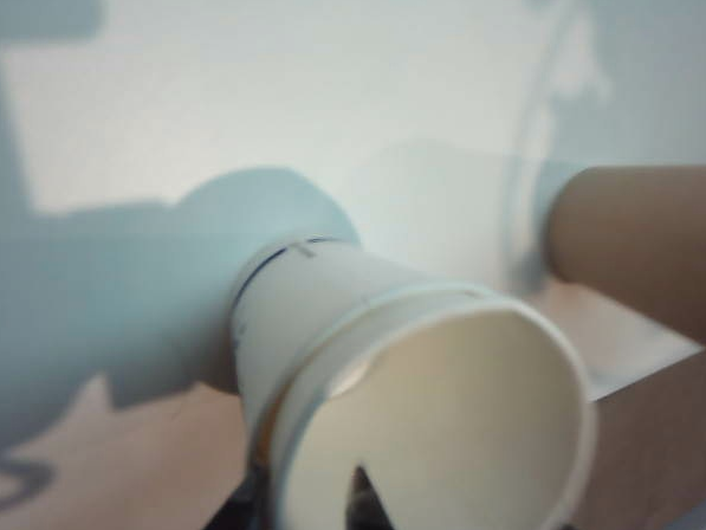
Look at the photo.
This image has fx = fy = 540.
Is the cup seen at [446, 426] located more distant from the camera compared to pixel [543, 495]?
(A) No (B) Yes
=> (B) Yes
In terms of distance from the camera, does pixel [151, 96] exceed pixel [194, 342]?
(A) Yes (B) No
=> (B) No
how far away is pixel [441, 241] from the camera in this shot
(A) 42.1 centimetres (B) 21.7 centimetres
=> (B) 21.7 centimetres
What depth would a depth sensor at the camera report for pixel [335, 13]?
(A) 34.7 centimetres (B) 69.7 centimetres (C) 17.3 centimetres (D) 8.6 centimetres
=> (C) 17.3 centimetres
How far is the cup seen at [446, 426] to pixel [151, 96]?
(A) 6.8 centimetres (B) 3.6 centimetres (C) 1.9 centimetres (D) 13.0 centimetres
=> (D) 13.0 centimetres
So how far away from us is pixel [535, 258] in this picture?
(A) 24.3 centimetres (B) 39.2 centimetres
=> (A) 24.3 centimetres
From where this photo was taken, how far away is pixel [588, 41]?
(A) 5.2 centimetres (B) 22.1 centimetres (C) 45.8 centimetres (D) 10.7 centimetres
=> (B) 22.1 centimetres
